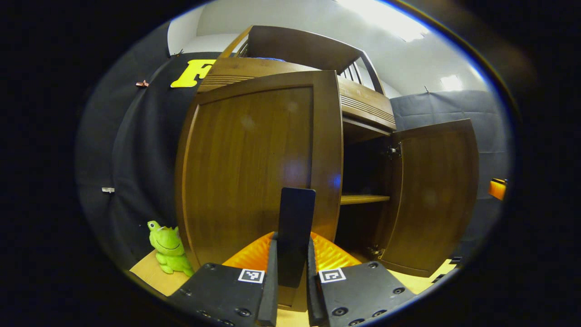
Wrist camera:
closer one? the spot at (368, 83) / the spot at (260, 150)
=> the spot at (260, 150)
i need the depth for the spot at (316, 113)
Roughly is fine.
=> 0.16m
I'd like the distance from the camera to the spot at (383, 248). Roughly is fine.
=> 0.33m
Tell me which of the spot at (200, 125) and the spot at (283, 173) sits nearer to the lens.
=> the spot at (283, 173)
Next, the distance between the spot at (316, 113) and the spot at (260, 150). Roughly is fine.
=> 0.09m
